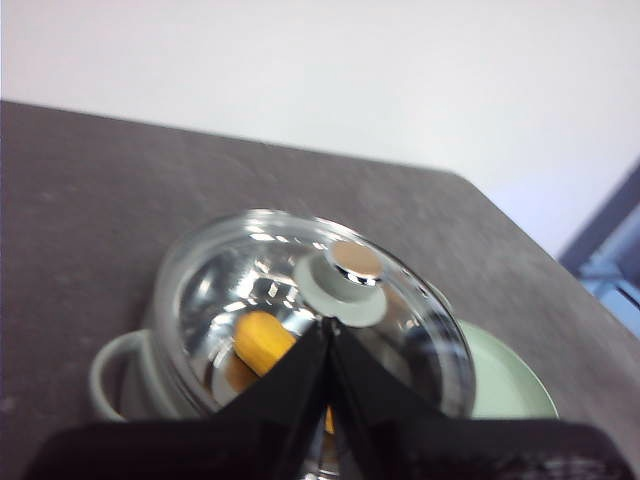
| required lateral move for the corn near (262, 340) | left |
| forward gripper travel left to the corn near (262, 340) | 19.8cm |
